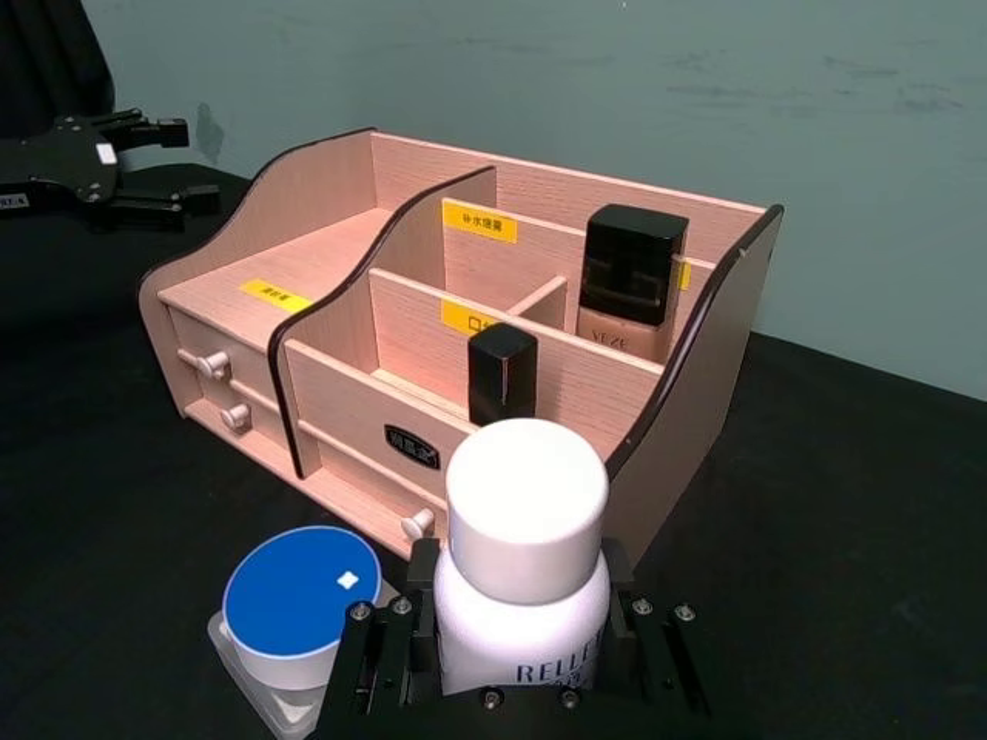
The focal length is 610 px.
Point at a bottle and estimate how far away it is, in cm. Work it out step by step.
Position in the image: (633, 242)
Endpoints: (583, 275), (669, 287)
Size in pixels = √((669 − 583)² + (287 − 275)²) = 87 px
True size ≈ 3.6 cm
Distance = focal length × true size / size in pixels = 610 × 3.6 / 87 = 25.2 cm
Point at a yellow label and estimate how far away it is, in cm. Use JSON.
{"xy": [481, 222], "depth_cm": 32.6}
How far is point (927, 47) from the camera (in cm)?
33.9
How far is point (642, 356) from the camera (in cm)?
26.6
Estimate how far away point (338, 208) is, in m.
0.42
